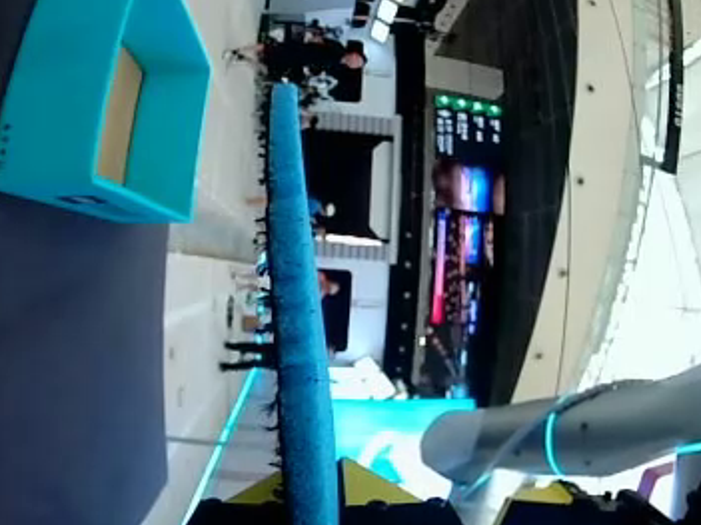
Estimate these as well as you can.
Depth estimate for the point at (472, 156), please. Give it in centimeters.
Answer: It's 723.4 cm away.
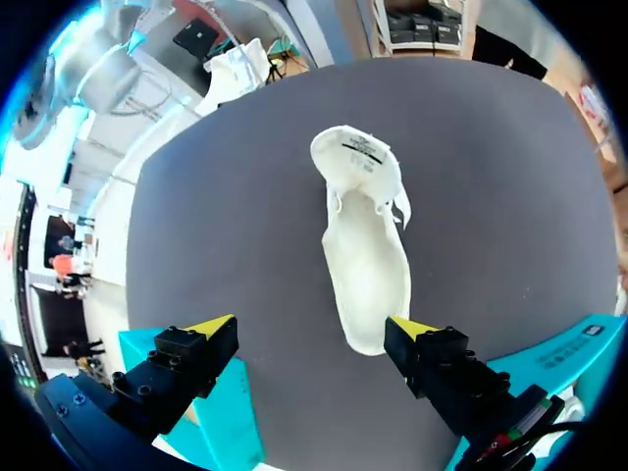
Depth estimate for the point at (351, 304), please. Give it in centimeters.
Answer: It's 19.6 cm away.
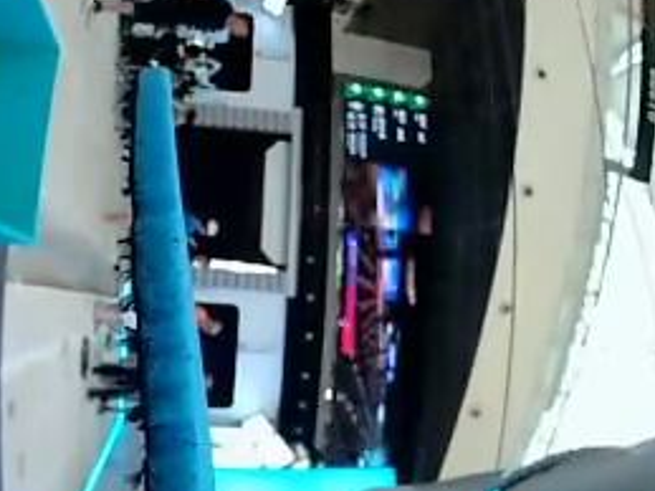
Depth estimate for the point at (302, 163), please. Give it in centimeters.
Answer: It's 781.5 cm away.
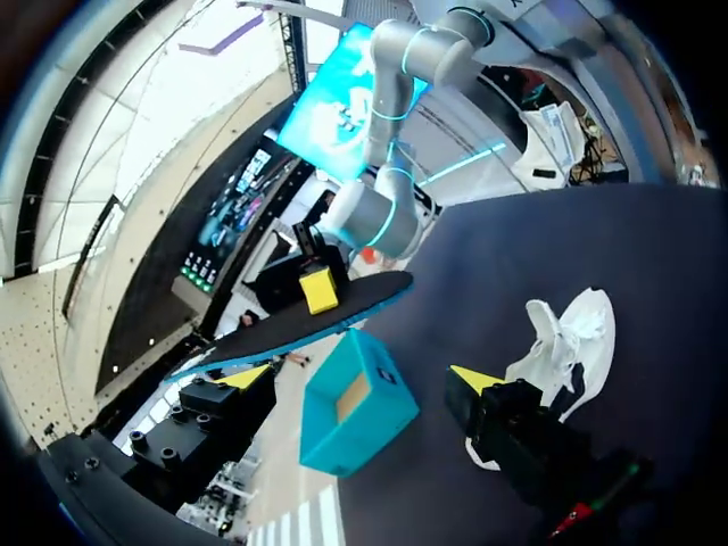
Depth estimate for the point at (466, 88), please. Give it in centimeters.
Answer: It's 130.5 cm away.
